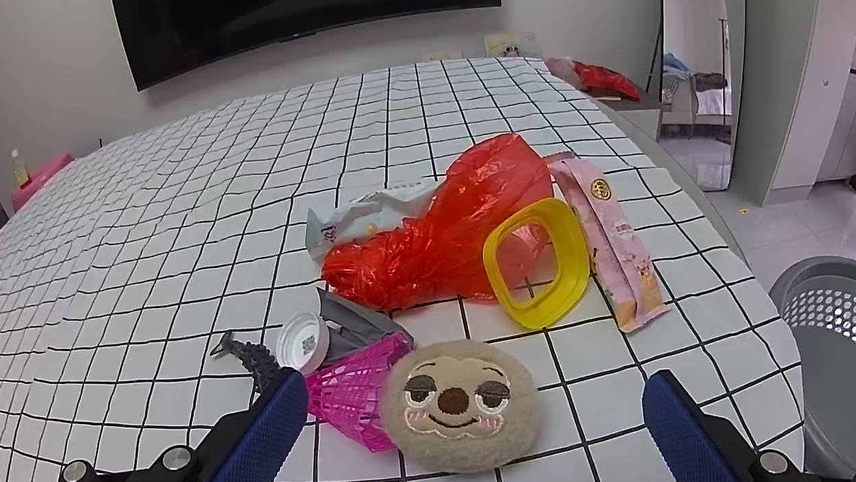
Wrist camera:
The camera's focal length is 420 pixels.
<question>Across, is the pink snack wrapper bigger than 8 centimetres?</question>
<answer>no</answer>
<question>how far is it the pink snack wrapper at 621,261 to the pink shuttlecock at 345,390</question>
<answer>17.6 centimetres</answer>
